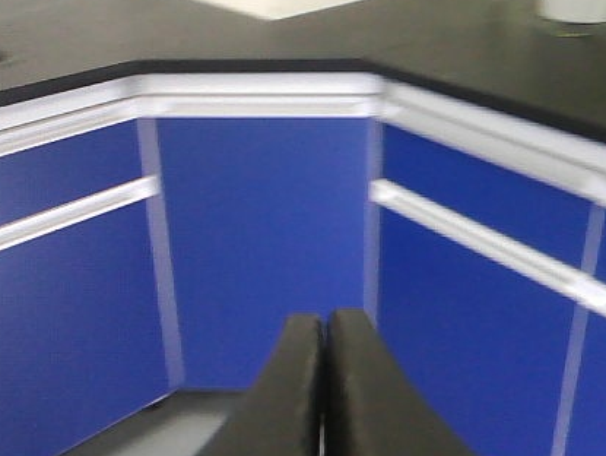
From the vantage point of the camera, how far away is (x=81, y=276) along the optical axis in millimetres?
1211

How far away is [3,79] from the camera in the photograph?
105.4 cm

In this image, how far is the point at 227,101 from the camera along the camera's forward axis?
1.134 m

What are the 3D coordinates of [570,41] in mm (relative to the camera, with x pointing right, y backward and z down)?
(407, -1072, -283)

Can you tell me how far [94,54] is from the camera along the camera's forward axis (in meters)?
1.148

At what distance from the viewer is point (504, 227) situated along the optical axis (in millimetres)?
981

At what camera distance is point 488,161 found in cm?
96.4

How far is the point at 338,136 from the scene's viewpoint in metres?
1.133

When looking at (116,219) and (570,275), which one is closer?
(570,275)

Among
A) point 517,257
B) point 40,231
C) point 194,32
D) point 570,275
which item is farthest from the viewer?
point 194,32

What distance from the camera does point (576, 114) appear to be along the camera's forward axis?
2.719 feet

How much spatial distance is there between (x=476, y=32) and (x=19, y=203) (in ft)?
2.505

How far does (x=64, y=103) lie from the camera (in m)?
1.082

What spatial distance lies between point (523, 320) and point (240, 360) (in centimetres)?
57.5

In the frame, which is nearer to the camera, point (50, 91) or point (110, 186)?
point (50, 91)

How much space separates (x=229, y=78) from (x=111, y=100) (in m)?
0.187

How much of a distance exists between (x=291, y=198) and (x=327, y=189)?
0.212ft

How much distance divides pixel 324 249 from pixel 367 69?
33.0 cm

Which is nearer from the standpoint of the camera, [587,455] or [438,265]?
[587,455]

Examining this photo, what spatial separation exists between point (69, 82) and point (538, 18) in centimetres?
77.3

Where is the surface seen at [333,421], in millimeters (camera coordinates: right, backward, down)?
(4, -102, 27)

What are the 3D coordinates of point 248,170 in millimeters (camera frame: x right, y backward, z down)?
(-88, -1184, -95)

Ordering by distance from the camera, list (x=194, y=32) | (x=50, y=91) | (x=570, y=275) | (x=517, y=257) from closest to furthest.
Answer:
(x=570, y=275), (x=517, y=257), (x=50, y=91), (x=194, y=32)
